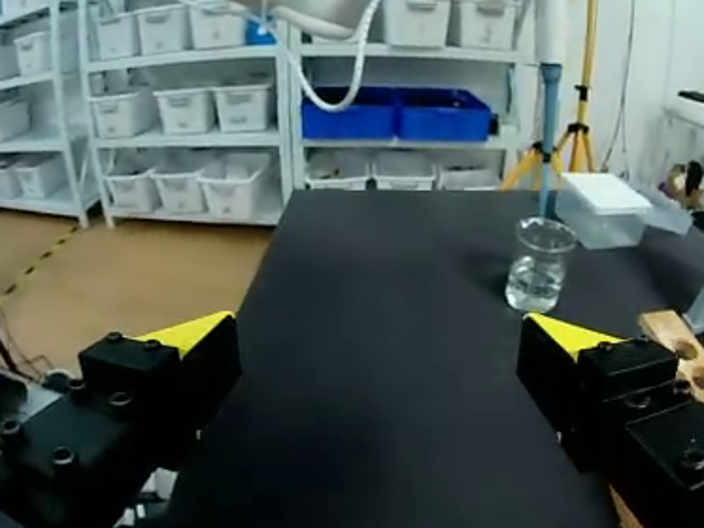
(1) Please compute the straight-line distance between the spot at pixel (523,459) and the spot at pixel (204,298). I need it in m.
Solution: I'd say 1.551 m.
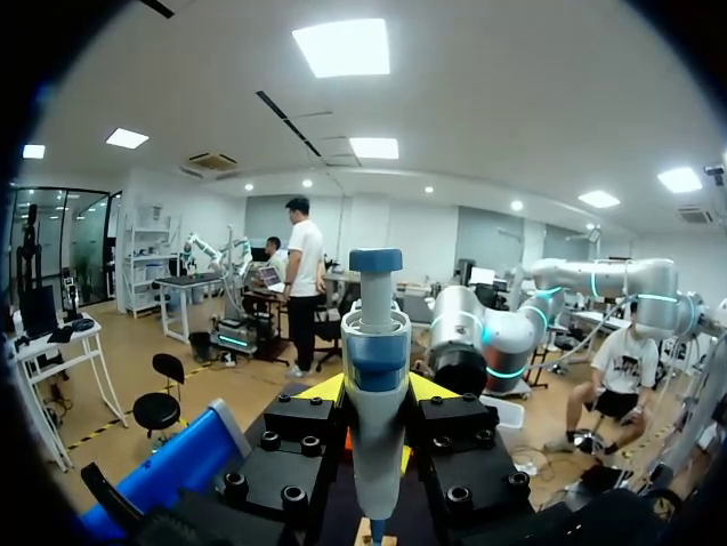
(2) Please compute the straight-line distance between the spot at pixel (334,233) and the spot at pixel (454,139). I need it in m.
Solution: I'd say 3.645 m.
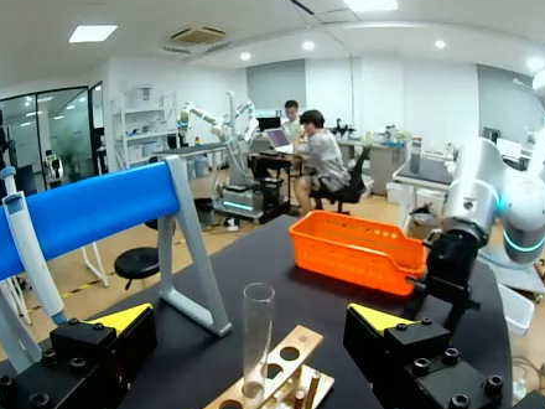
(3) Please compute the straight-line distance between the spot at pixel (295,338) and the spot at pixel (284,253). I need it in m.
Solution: I'd say 0.366 m.
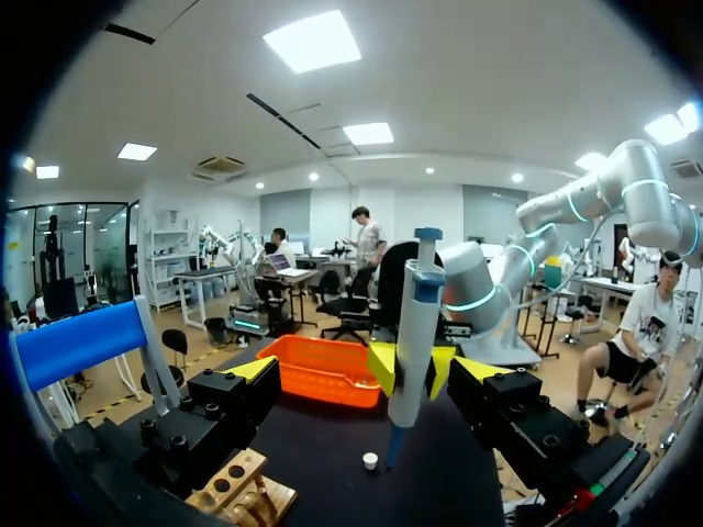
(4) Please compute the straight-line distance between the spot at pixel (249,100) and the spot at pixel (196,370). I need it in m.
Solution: I'd say 2.698 m.
